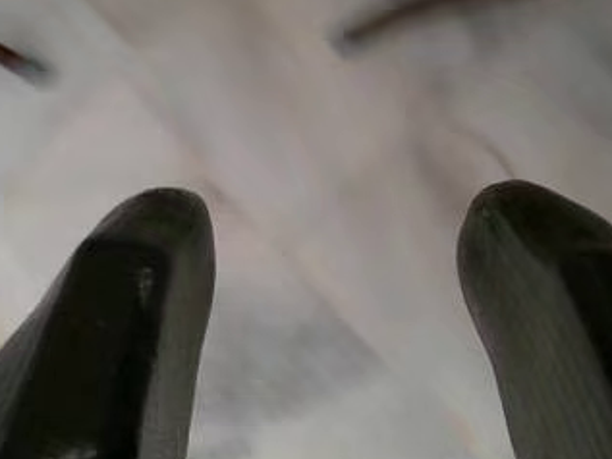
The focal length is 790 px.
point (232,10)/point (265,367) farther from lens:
point (232,10)
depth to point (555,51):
814 millimetres
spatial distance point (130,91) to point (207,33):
105 millimetres
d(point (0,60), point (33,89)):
50 millimetres
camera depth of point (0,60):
813 millimetres
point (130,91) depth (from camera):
835 millimetres
